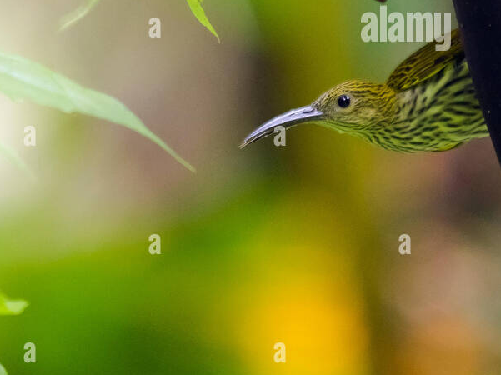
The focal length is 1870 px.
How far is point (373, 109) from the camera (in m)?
0.819
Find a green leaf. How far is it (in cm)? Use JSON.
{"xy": [29, 82], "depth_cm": 62.5}
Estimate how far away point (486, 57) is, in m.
0.676
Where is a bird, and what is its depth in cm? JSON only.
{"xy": [401, 104], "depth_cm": 83.0}
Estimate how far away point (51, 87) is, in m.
0.619
